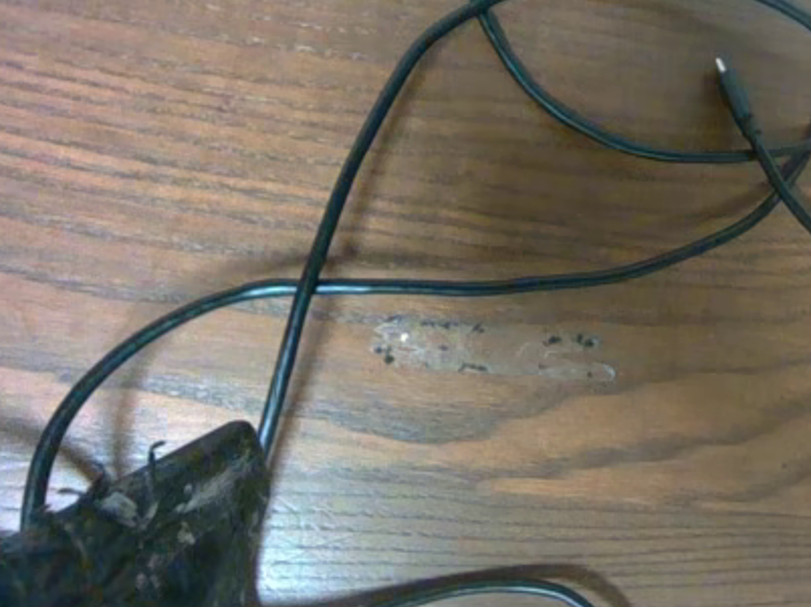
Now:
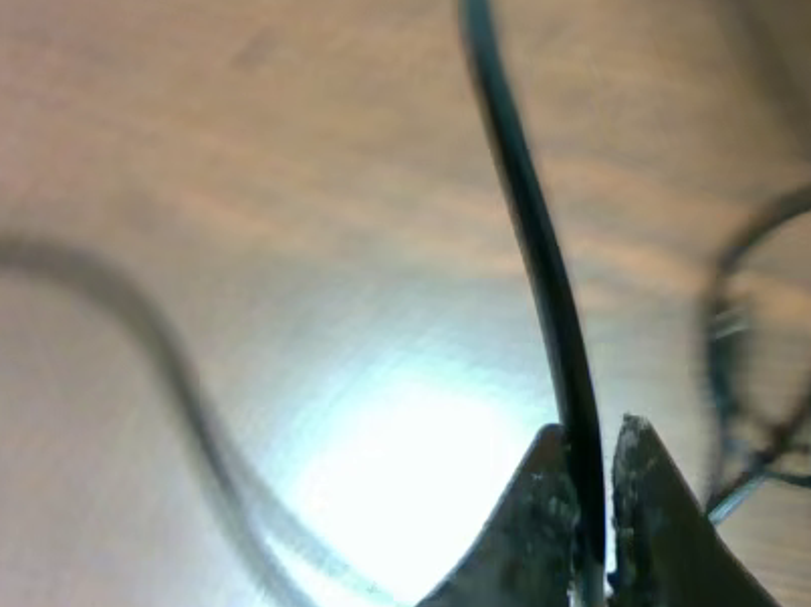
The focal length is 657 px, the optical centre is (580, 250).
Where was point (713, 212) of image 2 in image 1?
[86, 320]
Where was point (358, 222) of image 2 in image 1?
out of view
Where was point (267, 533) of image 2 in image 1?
out of view
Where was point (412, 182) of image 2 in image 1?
out of view
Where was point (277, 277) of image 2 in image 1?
out of view
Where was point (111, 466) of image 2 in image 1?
out of view
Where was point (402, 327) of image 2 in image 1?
out of view
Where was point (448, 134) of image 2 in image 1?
out of view
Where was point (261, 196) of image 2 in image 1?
out of view
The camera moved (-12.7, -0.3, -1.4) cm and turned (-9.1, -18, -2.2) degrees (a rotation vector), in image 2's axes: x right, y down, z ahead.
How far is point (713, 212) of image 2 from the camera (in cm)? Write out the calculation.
Same point in image 1: (86, 320)
Lens distortion: small
Corrected for the turn = (86, 320) rotated by (9.1, 18, 2.2) degrees = (355, 199)
Disparity in x = 355 - 713 = -358 px
Pixels from centre = 355 - 580 = -225 px
Depth = (focal length * move right - pixels from centre * move ahead) / disparity = (657 * (-12.7) - (-225) * (-1.4)) / (-358) = (-8343.9 - 315) / (-358) = -8658.9 / (-358) = 24.2 cm
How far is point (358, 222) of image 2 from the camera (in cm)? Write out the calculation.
Same point in image 1: out of view, so can't triangulate
Depth by eye: about 24.8 cm
